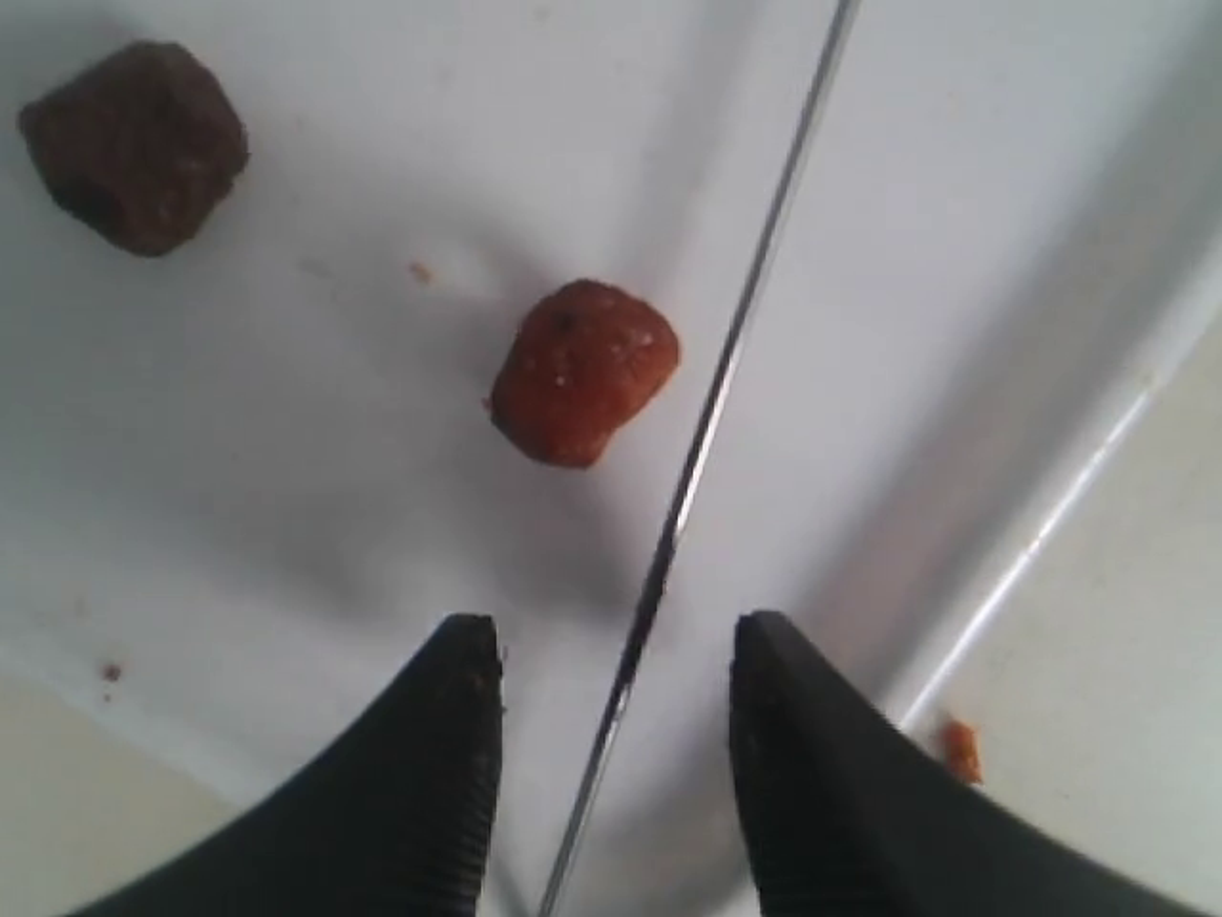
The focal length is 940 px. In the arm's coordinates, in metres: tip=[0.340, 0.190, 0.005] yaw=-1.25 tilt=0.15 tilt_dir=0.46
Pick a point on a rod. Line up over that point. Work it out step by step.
Rod: pixel (837, 33)
Going straight down, the gripper lands at: (619, 626)
Offset right in the image: about 0.028 m
Offset up in the image: about 0.084 m
Image right, in the arm's axes = (cos(yaw), sin(yaw)) = (cos(-1.25), sin(-1.25)) = (0.315, -0.949)
Image up, in the arm's axes = (-sin(yaw), cos(yaw)) = (0.949, 0.315)
Move = offset right * image right + offset up * image up = 0.028 * (0.315, -0.949) + 0.084 * (0.949, 0.315) = (0.089, 0.000) m
Target = tip + move = (0.340, 0.190) + (0.089, 0.000) = (0.429, 0.190) m
Distance to move = sqrt(0.089^2 + 0.000^2) = 0.089 m
Lined up before the move (within 0.02 m)? 0.089 >= 0.02, so no
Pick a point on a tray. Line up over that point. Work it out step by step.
Tray: pixel (260, 478)
Going straight down, the gripper lands at: (619, 626)
Offset right in the image: about -0.051 m
Offset up in the image: about 0.021 m
Image right, in the arm's axes = (cos(yaw), sin(yaw)) = (cos(-1.25), sin(-1.25)) = (0.315, -0.949)
Image up, in the arm's axes = (-sin(yaw), cos(yaw)) = (0.949, 0.315)
Move = offset right * image right + offset up * image up = -0.051 * (0.315, -0.949) + 0.021 * (0.949, 0.315) = (0.004, 0.055) m
Target = tip + move = (0.340, 0.190) + (0.004, 0.055) = (0.344, 0.245) m
Distance to move = sqrt(0.004^2 + 0.055^2) = 0.055 m
Lined up before the move (within 0.02 m)? 0.055 >= 0.02, so no
